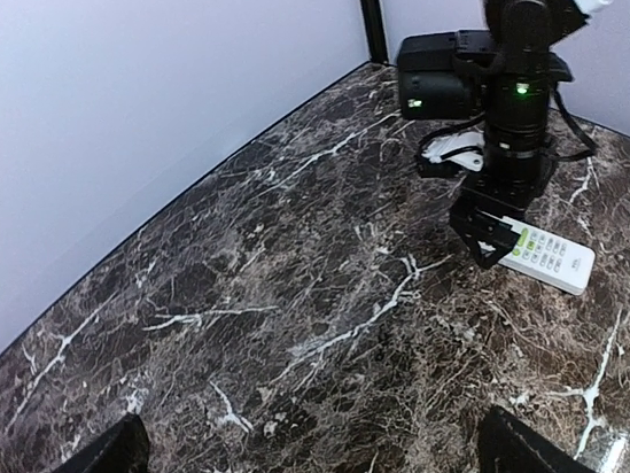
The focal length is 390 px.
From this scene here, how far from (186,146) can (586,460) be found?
2.136ft

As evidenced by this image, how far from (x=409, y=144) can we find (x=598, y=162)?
281 mm

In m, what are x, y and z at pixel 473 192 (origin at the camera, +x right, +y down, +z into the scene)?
(0.142, -0.039, 0.332)

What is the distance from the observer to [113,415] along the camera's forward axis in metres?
0.361

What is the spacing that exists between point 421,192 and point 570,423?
1.048ft

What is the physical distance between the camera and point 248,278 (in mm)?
452

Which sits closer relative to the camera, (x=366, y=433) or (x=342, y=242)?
(x=366, y=433)

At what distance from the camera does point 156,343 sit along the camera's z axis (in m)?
0.416

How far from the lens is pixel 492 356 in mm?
324

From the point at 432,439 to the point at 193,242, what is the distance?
38.2 centimetres

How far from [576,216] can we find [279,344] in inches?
14.61

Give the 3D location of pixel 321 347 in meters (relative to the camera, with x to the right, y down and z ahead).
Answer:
(0.007, 0.107, 0.373)

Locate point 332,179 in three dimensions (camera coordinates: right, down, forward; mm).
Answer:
(24, -78, 537)

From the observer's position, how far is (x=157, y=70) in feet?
1.670

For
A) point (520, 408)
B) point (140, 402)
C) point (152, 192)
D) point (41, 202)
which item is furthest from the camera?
point (152, 192)

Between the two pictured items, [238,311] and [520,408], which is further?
[238,311]

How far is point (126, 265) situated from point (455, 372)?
44.4 cm

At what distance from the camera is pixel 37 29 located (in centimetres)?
36.1

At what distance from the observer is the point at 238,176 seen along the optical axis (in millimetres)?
593

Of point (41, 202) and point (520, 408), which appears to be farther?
point (41, 202)

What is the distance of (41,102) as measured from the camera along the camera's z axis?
16.03 inches

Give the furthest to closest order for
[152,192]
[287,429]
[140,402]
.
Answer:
1. [152,192]
2. [140,402]
3. [287,429]

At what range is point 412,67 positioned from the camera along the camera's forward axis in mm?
279
